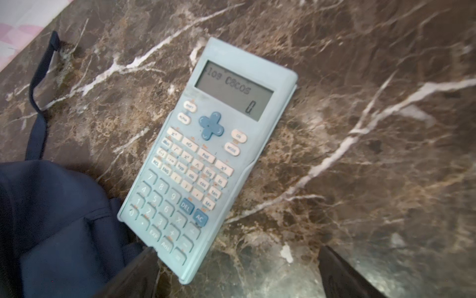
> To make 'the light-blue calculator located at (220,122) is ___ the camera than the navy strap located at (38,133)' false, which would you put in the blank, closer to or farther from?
farther from
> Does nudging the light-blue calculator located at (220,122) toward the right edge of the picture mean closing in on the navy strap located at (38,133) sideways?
no
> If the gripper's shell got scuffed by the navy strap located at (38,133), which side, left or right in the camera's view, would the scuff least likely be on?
right
